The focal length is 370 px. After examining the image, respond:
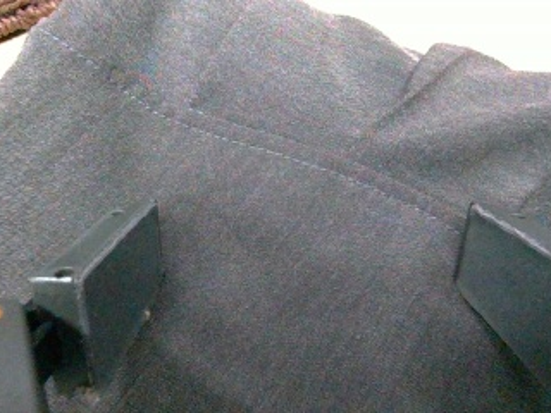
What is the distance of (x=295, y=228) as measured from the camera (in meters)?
0.098

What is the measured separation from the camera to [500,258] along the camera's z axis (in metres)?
0.081

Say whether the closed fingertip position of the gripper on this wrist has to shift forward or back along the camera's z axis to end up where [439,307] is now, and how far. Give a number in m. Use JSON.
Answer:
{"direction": "back", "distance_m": 0.021}

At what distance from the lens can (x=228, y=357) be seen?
3.39 inches

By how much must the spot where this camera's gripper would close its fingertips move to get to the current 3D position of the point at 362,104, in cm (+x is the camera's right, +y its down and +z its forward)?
(2.0, -4.1, 0.4)

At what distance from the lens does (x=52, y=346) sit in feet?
0.207

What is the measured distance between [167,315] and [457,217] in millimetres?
79

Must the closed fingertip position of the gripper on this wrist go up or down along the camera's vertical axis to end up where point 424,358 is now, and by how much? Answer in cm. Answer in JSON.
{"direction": "down", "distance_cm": 2.7}

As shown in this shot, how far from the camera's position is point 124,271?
76 mm

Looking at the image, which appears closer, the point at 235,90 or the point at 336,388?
the point at 336,388

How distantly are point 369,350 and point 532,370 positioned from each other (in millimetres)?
32

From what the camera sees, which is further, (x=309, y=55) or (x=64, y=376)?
(x=309, y=55)

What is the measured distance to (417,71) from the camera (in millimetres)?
126

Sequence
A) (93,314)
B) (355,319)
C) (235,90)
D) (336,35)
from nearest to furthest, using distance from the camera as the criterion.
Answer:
1. (93,314)
2. (355,319)
3. (235,90)
4. (336,35)

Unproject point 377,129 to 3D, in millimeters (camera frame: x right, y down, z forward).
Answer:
(30, -22, 110)

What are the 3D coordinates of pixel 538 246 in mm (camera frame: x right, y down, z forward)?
(50, 8, 72)

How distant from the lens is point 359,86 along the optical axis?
0.123m

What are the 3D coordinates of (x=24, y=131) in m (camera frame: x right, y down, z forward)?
(-0.071, -0.021, 0.104)

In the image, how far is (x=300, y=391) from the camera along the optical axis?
84 millimetres

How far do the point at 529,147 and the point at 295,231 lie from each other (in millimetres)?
71

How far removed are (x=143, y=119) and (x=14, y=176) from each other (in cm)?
3.8

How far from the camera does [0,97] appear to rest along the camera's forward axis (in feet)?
0.350

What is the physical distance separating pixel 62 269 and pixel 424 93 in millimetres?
113

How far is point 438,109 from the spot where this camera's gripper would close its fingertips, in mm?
59

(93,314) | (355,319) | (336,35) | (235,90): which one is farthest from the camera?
(336,35)

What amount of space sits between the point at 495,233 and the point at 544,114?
0.162ft

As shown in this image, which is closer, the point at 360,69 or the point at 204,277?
the point at 204,277
